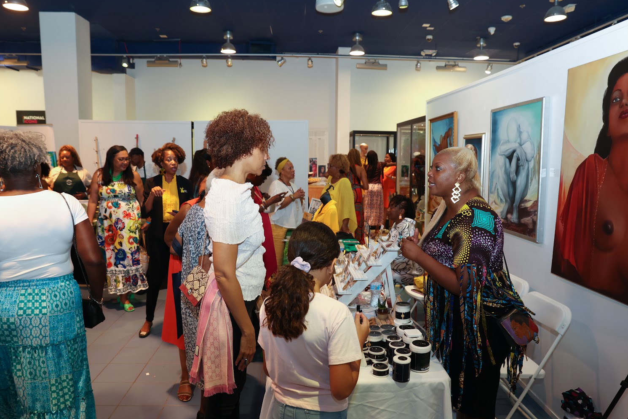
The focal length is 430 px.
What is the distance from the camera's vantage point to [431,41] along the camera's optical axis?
9.11 meters

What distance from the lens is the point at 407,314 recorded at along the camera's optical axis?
2.29 meters

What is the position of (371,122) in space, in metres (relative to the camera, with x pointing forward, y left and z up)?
(10.94, -1.46, 2.20)

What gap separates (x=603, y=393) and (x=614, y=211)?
40.1 inches

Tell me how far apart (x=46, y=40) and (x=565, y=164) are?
7.79m

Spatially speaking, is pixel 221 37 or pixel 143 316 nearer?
pixel 143 316

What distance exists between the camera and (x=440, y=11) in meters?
7.20

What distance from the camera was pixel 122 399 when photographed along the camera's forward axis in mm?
3023

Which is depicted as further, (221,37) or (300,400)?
(221,37)

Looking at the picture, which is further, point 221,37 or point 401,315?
point 221,37

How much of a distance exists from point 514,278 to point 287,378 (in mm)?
2237

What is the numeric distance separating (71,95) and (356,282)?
6.70 m

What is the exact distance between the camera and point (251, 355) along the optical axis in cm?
184

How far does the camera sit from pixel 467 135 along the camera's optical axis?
13.2ft

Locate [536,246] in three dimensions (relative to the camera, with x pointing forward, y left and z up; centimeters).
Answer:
(299, -155, -26)

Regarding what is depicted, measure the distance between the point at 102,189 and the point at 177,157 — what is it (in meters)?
0.93

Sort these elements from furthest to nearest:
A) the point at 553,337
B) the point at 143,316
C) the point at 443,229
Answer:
the point at 143,316 > the point at 553,337 > the point at 443,229

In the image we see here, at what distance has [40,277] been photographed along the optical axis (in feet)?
6.17

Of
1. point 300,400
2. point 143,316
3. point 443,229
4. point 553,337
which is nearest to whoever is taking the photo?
point 300,400

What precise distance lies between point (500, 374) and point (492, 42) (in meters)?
8.52

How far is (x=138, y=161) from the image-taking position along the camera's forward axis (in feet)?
19.6

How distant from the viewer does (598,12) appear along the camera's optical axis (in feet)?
23.7

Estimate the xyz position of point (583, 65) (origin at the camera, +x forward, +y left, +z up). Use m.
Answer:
(2.47, -1.55, 0.82)
